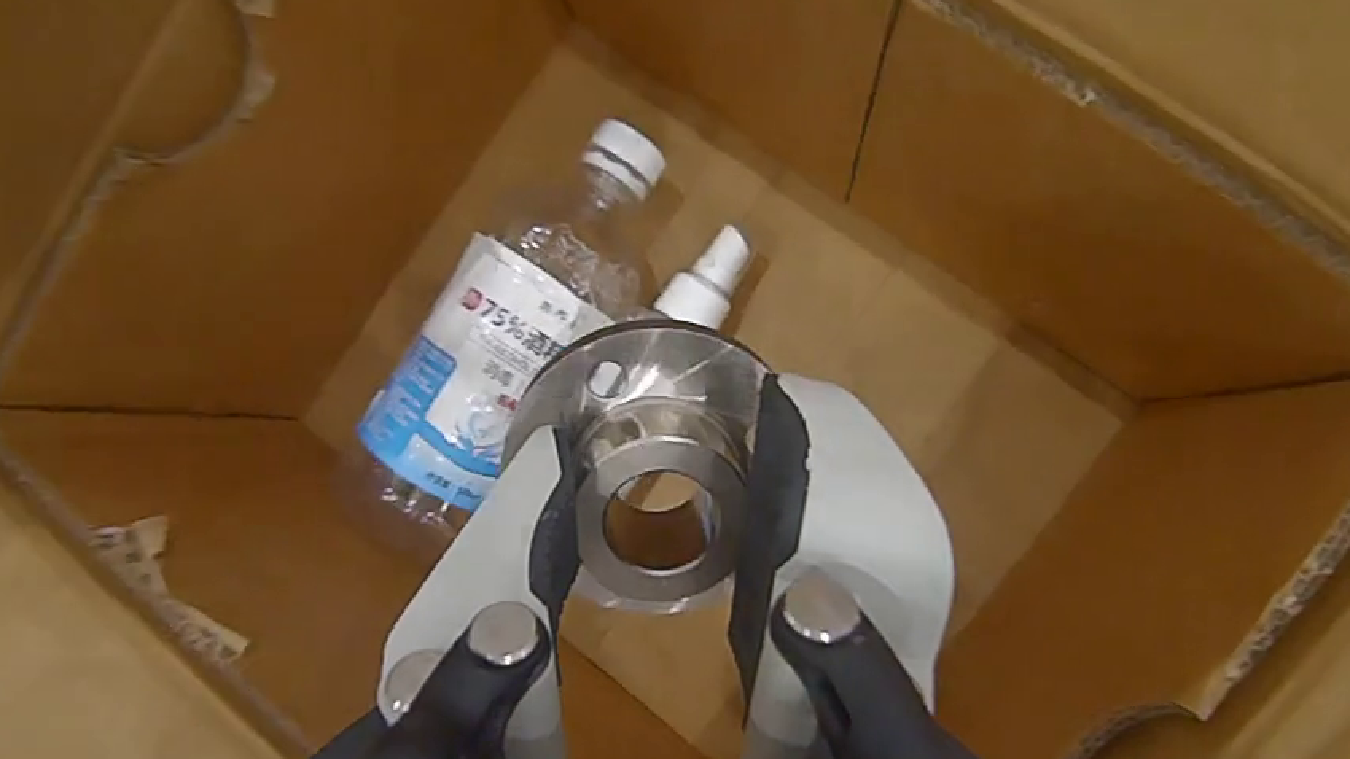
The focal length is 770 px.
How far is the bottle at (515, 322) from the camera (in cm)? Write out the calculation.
True span ≈ 17.8 cm
Endpoints: (362, 510), (658, 148)
Apparent span = √((658 − 362)² + (510 − 148)²) = 468 px
Depth = focal length × true span / apparent span = 770 × 17.8 / 468 = 29.3 cm
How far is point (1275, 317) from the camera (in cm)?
17.1
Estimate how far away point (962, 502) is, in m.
0.302
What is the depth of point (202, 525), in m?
0.235
